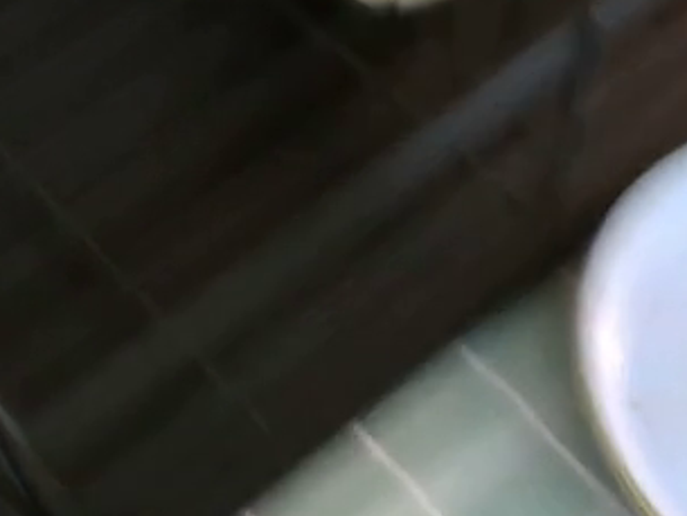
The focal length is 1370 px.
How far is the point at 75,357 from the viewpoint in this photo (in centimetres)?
48.3

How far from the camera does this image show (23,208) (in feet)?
1.70

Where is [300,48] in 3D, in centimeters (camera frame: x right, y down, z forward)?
(-1.8, -8.5, 56.4)

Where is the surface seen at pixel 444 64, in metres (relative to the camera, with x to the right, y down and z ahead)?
(0.040, -0.077, 0.560)

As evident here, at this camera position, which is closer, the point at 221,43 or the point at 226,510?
the point at 226,510

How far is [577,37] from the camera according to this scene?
1.387 ft

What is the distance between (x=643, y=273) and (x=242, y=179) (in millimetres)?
154

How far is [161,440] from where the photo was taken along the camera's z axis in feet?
1.47

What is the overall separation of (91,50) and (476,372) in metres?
0.21

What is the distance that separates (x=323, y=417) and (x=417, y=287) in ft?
0.20

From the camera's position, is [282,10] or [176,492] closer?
[176,492]

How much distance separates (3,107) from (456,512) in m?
0.24

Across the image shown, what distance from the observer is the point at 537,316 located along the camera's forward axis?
1.633 feet

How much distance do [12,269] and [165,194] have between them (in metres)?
0.07

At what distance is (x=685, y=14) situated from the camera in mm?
535

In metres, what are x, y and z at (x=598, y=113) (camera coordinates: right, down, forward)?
(0.092, -0.052, 0.514)

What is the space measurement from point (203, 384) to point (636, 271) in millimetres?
151

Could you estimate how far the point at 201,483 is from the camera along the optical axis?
439 millimetres

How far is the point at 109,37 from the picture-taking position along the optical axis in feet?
1.86

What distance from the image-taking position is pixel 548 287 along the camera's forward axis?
0.50 metres
